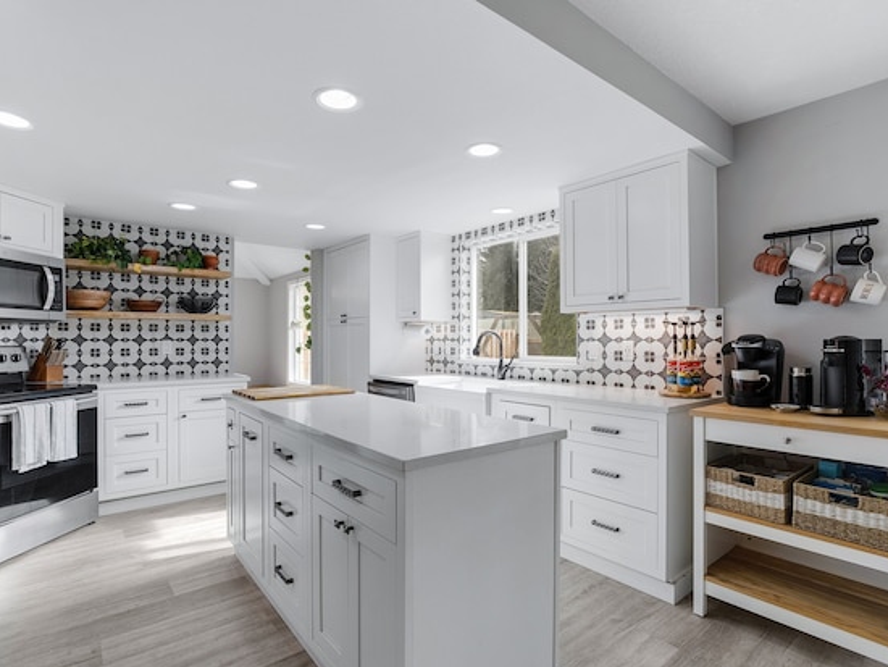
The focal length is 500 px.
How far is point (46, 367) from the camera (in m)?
3.50
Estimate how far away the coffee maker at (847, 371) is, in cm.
203.1
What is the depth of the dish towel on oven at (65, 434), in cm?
302.3
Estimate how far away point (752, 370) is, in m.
2.35
